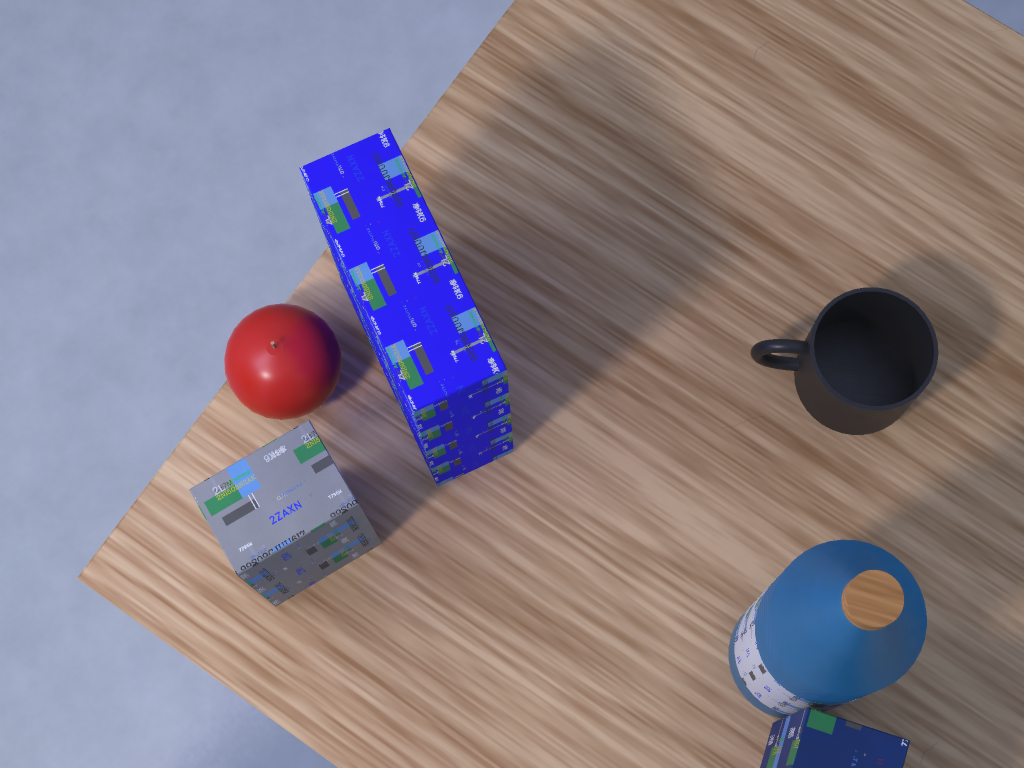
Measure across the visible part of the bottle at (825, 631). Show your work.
True size ≈ 8.4 cm
Edges: (796, 559), (853, 699)
Size in pixels = √((853 − 796)² + (699 − 559)²) = 151 px
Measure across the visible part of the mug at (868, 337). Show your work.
True size ≈ 10.5 cm
Edges: (804, 404), (907, 298)
Size in pixels = √((907 − 804)² + (404 − 298)²) = 148 px
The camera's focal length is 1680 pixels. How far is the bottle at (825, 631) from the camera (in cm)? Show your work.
Distance from the camera = focal length × true size / size in pixels = 1680 × 8.4 / 151 = 93.5 cm
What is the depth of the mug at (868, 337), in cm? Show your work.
Distance from the camera = focal length × true size / size in pixels = 1680 × 10.5 / 148 = 119.2 cm
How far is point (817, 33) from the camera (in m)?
1.301
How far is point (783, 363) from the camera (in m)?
1.211
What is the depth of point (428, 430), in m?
1.052
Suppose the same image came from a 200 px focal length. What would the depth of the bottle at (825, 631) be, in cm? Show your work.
Distance from the camera = focal length × true size / size in pixels = 200 × 8.4 / 151 = 11.1 cm
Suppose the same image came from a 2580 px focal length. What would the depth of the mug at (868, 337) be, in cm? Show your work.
Distance from the camera = focal length × true size / size in pixels = 2580 × 10.5 / 148 = 183.0 cm
